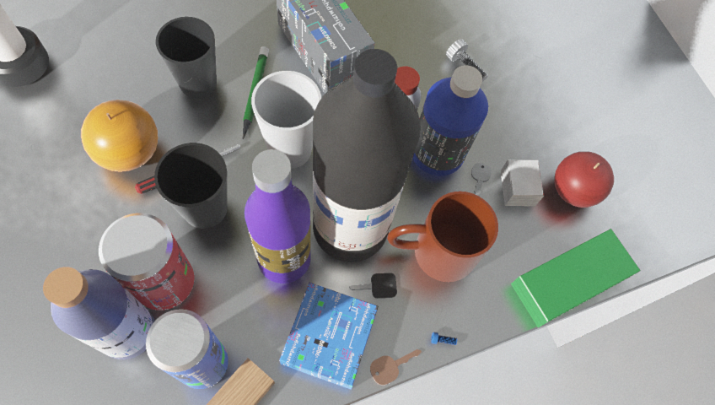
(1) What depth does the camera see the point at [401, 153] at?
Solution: I'd say 0.485 m.
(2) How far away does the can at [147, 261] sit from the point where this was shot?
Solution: Somewhere near 0.558 m.
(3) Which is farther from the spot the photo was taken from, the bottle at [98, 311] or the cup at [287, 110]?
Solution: The cup, by depth.
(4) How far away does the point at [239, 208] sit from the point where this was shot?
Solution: It's about 0.714 m away.
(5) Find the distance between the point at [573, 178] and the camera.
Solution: I'd say 0.699 m.
